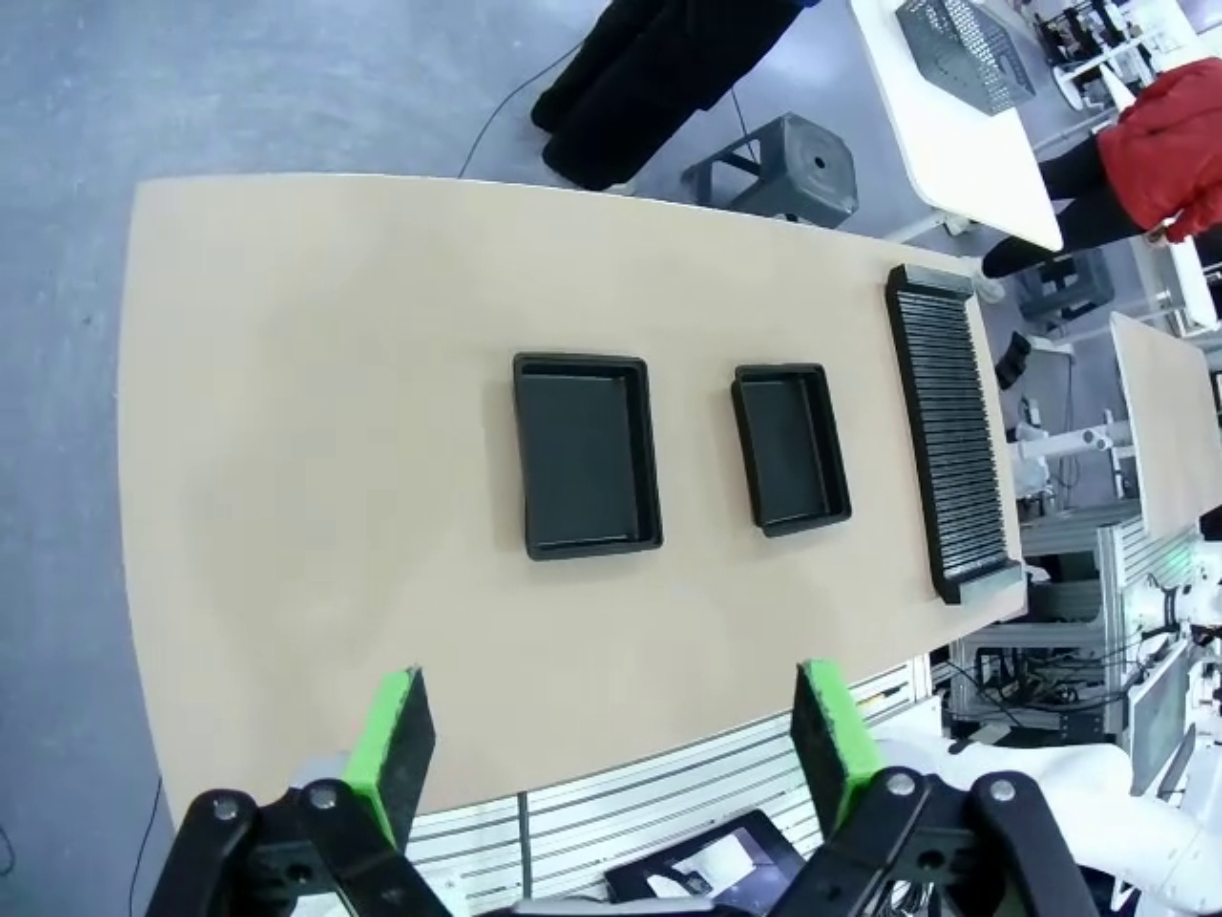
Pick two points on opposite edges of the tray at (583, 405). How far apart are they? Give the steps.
Real span ≈ 13.0 cm
Edge pixels: (522, 458), (654, 448)
Span in the image = sqrt((654 - 522)^2 + (458 - 448)^2) = 132 px
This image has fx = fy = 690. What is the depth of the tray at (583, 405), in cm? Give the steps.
Depth = focal length * real span / span in the image = 690 * 13.0 / 132 = 68.0 cm
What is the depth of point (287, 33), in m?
1.41
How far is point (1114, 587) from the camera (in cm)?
144.5
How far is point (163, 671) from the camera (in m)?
0.47
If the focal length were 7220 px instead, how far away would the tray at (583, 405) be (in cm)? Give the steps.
Depth = focal length * real span / span in the image = 7220 * 13.0 / 132 = 711.1 cm
